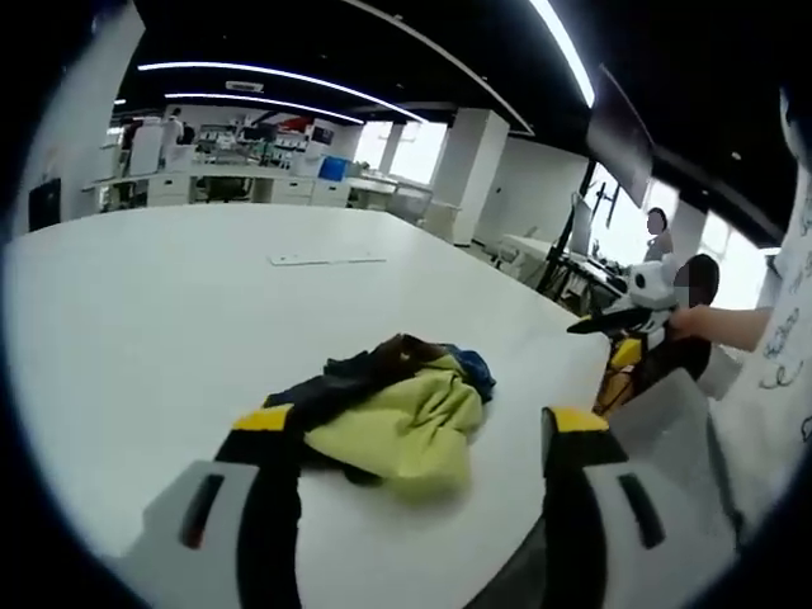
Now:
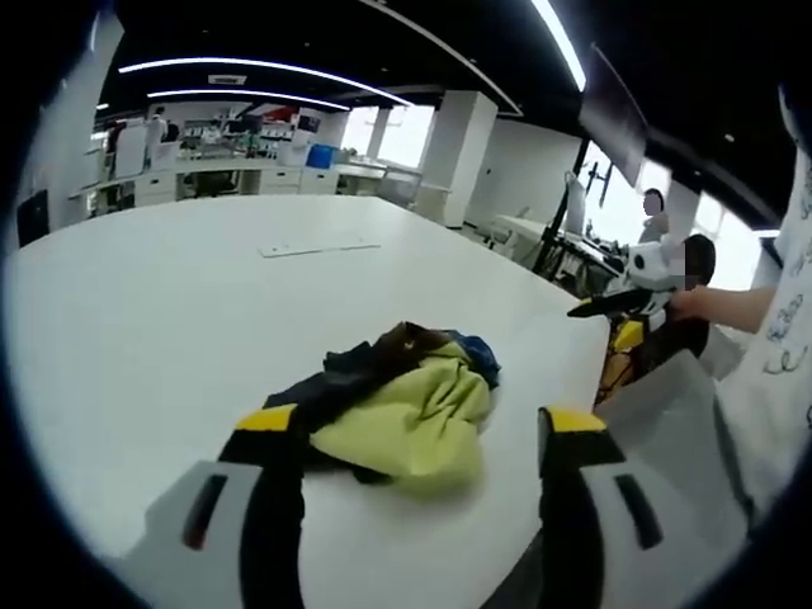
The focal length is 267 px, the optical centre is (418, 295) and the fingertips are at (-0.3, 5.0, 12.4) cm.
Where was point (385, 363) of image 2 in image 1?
[381, 371]
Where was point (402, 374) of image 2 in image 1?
[396, 383]
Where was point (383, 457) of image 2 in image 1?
[374, 459]
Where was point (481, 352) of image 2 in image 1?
[476, 366]
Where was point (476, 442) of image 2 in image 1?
[466, 451]
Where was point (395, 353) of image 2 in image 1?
[391, 362]
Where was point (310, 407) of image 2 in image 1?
[308, 407]
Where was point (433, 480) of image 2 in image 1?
[422, 483]
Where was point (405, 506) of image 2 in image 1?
[394, 508]
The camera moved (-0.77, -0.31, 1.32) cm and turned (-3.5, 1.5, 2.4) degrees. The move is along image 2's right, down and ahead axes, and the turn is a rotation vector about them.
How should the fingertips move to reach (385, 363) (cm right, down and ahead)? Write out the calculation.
Match in image 1: (381, 371)
Lens distortion: small
Corrected for the turn = (381, 371) rotated by (3.5, -1.5, -2.4) degrees = (377, 356)
Parallax in x = 377 - 385 = -8 px, too small to triangulate
Estimated depth ≈ 21.3 cm
Right of the camera ≈ -2.7 cm
Down from the camera ≈ 5.6 cm
From the fingertips = (right, down, depth) - fingertips = (-2.7, 5.6, 21.3) - (-0.3, 5.0, 12.4) = (-2.4, 0.6, 8.9) cm
Between the fingers? no
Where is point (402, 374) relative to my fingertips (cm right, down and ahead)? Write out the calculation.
Match in image 1: (396, 383)
Lens distortion: small
Corrected for the turn = (396, 383) rotated by (3.5, -1.5, -2.4) degrees = (393, 366)
Parallax in x = 393 - 402 = -9 px, too small to triangulate
Estimated depth ≈ 22.3 cm
Right of the camera ≈ -1.3 cm
Down from the camera ≈ 6.8 cm
From the fingertips = (right, down, depth) - fingertips = (-1.3, 6.8, 22.3) - (-0.3, 5.0, 12.4) = (-1.0, 1.8, 9.9) cm
Between the fingers? no
